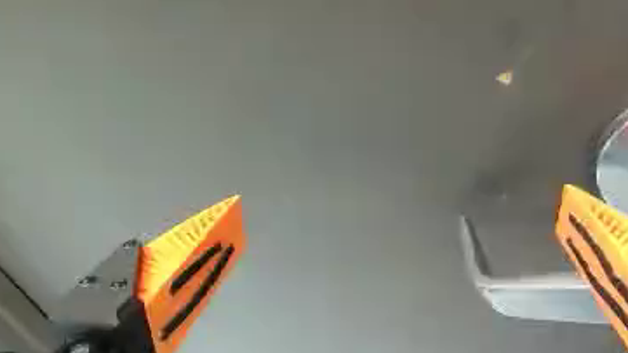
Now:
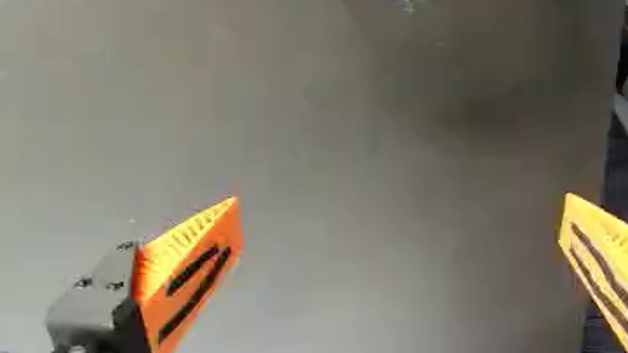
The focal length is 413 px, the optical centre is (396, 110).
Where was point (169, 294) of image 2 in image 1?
on the gripper
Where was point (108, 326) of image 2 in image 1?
on the gripper
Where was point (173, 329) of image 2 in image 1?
on the gripper
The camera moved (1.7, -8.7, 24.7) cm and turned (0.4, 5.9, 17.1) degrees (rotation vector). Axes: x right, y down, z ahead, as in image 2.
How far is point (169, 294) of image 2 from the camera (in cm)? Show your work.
Same point in image 1: it moves with the camera, so can't triangulate
Depth ≈ 12.8 cm
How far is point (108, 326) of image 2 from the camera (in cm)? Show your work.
Same point in image 1: it moves with the camera, so can't triangulate
Depth ≈ 10.5 cm
